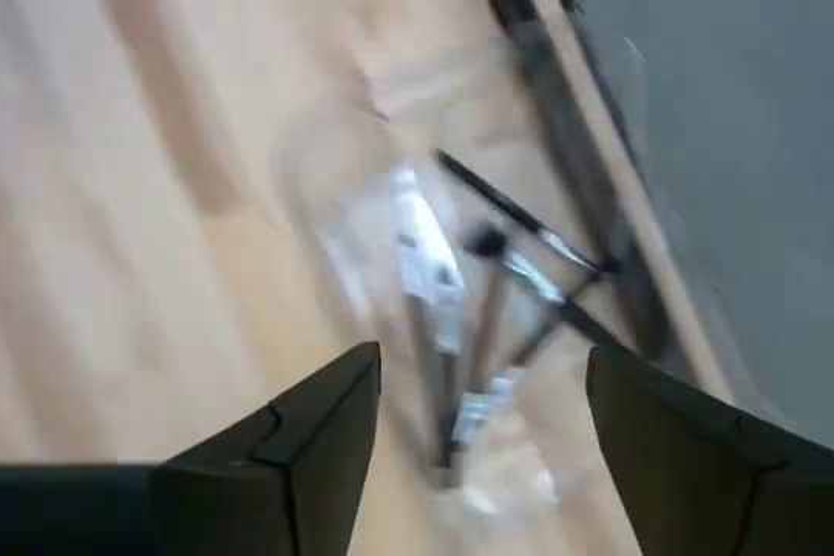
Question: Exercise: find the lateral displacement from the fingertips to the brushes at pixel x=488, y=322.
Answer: Right 0.8 in

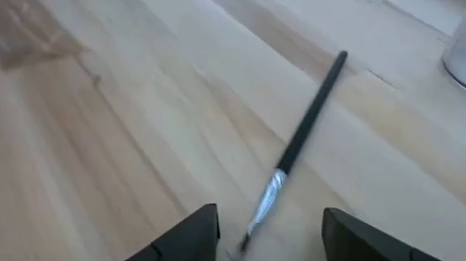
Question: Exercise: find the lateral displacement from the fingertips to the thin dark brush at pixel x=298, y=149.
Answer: Right 0.6 in

